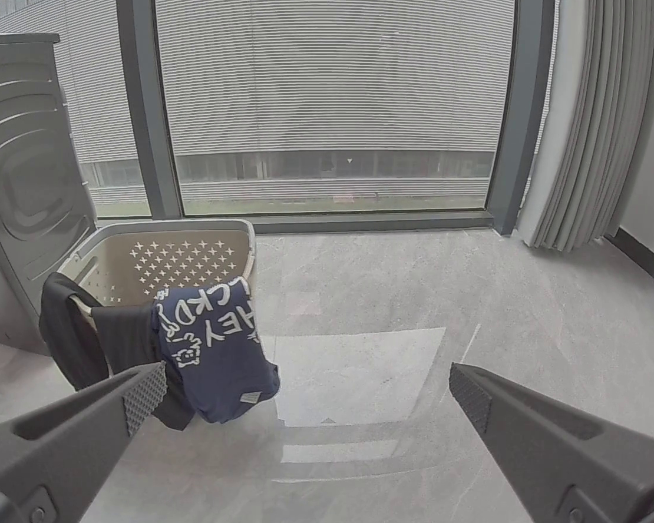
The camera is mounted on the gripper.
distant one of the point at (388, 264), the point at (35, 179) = point at (388, 264)
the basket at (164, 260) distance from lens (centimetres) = 67.2
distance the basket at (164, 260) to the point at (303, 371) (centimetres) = 42.9
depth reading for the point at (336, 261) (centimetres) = 112.7
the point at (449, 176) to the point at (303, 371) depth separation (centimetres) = 54.5
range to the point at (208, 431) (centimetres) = 59.8
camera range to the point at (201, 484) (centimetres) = 50.4
